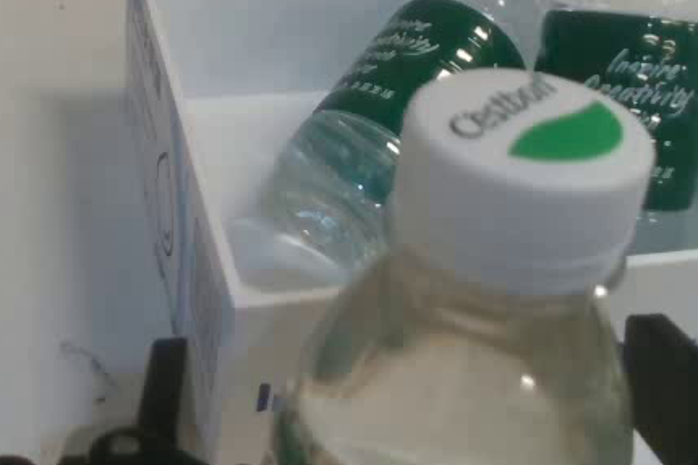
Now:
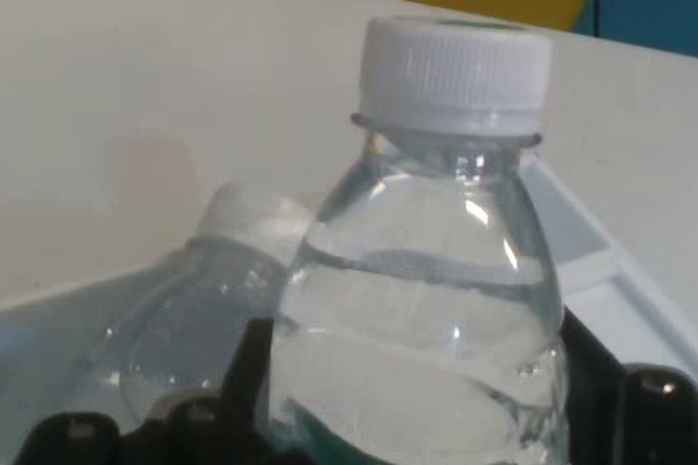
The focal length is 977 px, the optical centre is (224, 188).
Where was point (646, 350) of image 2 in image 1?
out of view
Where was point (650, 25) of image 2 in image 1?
out of view
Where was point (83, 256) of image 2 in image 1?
hidden
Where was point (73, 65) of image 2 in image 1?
out of view
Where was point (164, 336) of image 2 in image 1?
out of view
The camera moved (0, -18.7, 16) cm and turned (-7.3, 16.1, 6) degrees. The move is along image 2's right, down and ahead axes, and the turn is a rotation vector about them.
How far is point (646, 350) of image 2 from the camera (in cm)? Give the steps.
Same point in image 1: out of view, so can't triangulate
Depth ≈ 28.1 cm
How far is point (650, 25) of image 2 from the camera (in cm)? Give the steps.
Same point in image 1: out of view, so can't triangulate
Depth ≈ 82.9 cm
